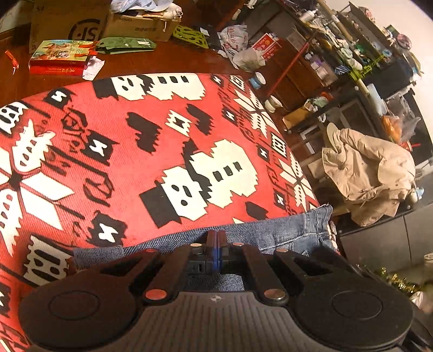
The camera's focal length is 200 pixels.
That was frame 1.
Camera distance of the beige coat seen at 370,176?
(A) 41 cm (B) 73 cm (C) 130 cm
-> B
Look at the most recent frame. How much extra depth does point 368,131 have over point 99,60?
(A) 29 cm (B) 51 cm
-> B
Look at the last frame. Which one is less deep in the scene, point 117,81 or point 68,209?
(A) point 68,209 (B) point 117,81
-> A
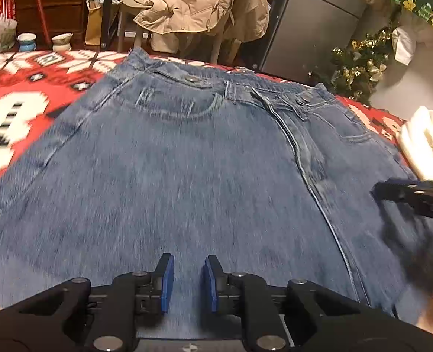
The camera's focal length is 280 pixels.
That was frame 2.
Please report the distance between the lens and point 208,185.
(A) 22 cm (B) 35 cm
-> A
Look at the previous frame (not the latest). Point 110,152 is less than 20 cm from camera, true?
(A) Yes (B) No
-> A
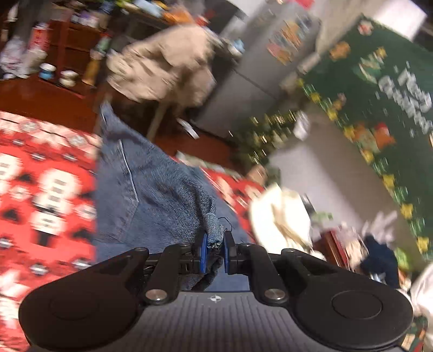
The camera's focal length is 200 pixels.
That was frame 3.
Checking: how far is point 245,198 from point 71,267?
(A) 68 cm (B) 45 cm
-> B
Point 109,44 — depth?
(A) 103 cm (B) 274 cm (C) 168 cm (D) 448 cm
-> A
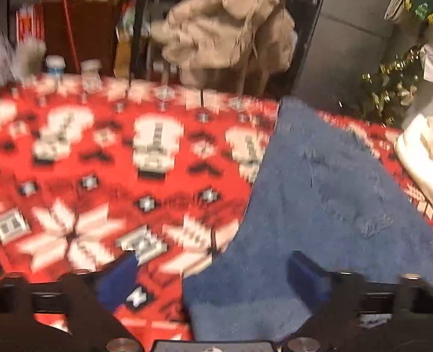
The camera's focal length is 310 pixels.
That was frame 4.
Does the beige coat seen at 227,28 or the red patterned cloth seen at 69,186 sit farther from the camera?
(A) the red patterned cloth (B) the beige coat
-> B
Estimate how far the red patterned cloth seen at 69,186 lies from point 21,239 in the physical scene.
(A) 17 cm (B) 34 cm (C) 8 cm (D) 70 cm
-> C
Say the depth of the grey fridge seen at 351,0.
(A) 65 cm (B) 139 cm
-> B
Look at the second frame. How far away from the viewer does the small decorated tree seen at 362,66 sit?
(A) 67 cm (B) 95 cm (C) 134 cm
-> C
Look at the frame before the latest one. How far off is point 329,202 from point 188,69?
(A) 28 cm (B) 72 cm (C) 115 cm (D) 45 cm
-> C
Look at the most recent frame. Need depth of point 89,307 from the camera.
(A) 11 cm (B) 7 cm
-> B
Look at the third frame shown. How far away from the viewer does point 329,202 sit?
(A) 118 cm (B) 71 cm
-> A
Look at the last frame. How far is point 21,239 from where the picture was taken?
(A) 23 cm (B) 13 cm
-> A
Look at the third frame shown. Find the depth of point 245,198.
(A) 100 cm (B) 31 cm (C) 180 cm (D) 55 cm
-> D
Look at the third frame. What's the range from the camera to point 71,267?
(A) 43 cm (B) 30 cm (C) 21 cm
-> C
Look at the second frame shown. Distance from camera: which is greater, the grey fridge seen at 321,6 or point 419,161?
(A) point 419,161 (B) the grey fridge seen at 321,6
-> B
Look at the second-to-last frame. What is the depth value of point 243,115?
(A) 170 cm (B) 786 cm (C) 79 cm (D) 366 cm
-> A
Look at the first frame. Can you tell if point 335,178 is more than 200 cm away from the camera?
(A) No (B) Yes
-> A
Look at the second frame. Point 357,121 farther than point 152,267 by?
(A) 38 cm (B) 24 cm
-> B
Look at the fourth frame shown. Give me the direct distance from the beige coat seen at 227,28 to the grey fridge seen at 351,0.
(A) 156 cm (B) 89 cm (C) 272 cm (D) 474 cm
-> B
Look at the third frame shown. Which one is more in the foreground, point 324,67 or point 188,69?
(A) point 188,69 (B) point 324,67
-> A
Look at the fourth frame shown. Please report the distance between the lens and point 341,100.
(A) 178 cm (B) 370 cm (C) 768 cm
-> A
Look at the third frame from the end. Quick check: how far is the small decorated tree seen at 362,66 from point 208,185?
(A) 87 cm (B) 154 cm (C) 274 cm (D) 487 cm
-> B
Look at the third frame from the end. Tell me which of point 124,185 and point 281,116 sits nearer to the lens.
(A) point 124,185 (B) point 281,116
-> A
